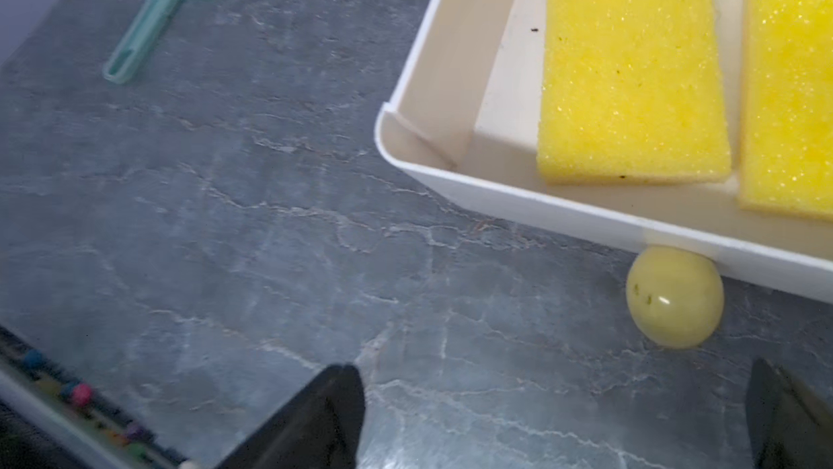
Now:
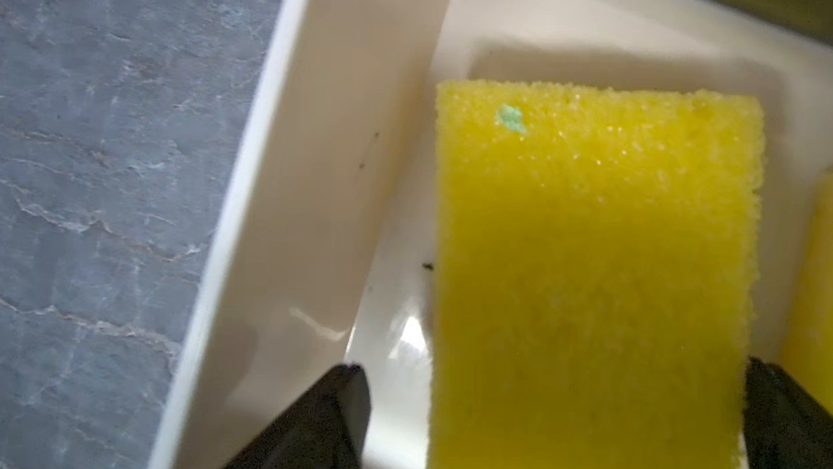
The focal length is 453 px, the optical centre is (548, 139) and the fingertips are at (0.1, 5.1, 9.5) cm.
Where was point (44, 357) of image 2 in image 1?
[252, 236]
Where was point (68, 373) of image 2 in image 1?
[267, 245]
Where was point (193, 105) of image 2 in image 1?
[370, 69]
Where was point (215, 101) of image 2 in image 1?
[385, 64]
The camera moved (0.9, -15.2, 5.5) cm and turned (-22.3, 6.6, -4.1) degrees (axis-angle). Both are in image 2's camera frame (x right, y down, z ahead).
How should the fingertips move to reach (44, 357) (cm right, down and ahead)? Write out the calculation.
In image 1: (252, 236)
Lens distortion: small
Without the rotation = (252, 236) rotated by (22.3, -6.6, 4.1) degrees = (170, 32)
Parallax in y = 32 - 357 = -325 px
Pixels from centre = 32 - 139 = -107 px
Depth = (focal length * move down - pixels from centre * move ahead) / parallax = (453 * (-15.2) - (-107) * 5.5) / (-325) = (-6885.6 - (-588.5)) / (-325) = -6297.1 / (-325) = 19.4 cm
Right of the camera ≈ -21.6 cm
Down from the camera ≈ 8.7 cm
From the fingertips = (right, down, depth) - fingertips = (-21.6, 8.7, 19.4) - (0.1, 5.1, 9.5) = (-21.7, 3.6, 9.9) cm
Between the fingers? no
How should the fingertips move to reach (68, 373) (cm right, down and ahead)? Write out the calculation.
In image 1: (267, 245)
Lens distortion: small
Without the rotation = (267, 245) rotated by (22.3, -6.6, 4.1) degrees = (190, 43)
Parallax in y = 43 - 373 = -330 px
Pixels from centre = 43 - 139 = -96 px
Depth = (focal length * move down - pixels from centre * move ahead) / parallax = (453 * (-15.2) - (-96) * 5.5) / (-330) = (-6885.6 - (-528)) / (-330) = -6357.6 / (-330) = 19.3 cm
Right of the camera ≈ -20.5 cm
Down from the camera ≈ 9.3 cm
From the fingertips = (right, down, depth) - fingertips = (-20.5, 9.3, 19.3) - (0.1, 5.1, 9.5) = (-20.6, 4.2, 9.8) cm
Between the fingers? no
